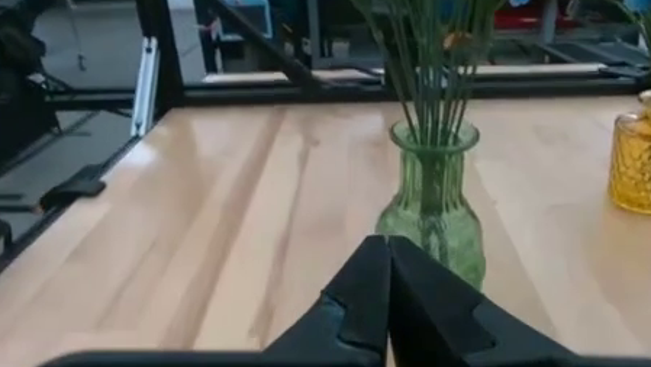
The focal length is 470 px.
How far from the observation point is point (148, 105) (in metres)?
0.67

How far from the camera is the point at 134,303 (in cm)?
34.8

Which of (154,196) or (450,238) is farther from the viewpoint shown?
(154,196)

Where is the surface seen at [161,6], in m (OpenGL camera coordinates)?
(-0.235, 0.254, -0.676)

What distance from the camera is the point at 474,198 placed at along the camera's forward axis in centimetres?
45.0

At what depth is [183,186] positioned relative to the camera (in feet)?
1.67

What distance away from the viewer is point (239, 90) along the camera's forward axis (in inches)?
29.19

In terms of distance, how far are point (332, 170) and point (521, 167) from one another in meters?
0.20

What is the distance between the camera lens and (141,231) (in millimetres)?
434

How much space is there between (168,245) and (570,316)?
31.8 centimetres

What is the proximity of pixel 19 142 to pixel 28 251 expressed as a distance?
2.80m

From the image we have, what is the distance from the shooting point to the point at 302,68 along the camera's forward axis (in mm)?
713

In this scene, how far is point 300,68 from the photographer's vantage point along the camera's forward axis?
712 millimetres

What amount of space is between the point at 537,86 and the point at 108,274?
628 millimetres

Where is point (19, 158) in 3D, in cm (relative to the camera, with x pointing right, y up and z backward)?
(-174.2, 14.2, -273.0)

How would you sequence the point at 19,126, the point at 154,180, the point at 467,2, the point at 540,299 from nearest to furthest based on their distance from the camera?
the point at 467,2 → the point at 540,299 → the point at 154,180 → the point at 19,126

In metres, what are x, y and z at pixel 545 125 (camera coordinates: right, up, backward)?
(0.289, 0.076, -0.599)

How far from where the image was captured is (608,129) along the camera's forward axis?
1.881 ft

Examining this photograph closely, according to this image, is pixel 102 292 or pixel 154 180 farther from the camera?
pixel 154 180

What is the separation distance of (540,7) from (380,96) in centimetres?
323.8

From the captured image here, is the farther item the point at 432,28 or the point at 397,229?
the point at 397,229

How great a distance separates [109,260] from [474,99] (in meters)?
0.54

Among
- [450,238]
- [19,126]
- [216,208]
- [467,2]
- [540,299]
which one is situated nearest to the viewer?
[467,2]
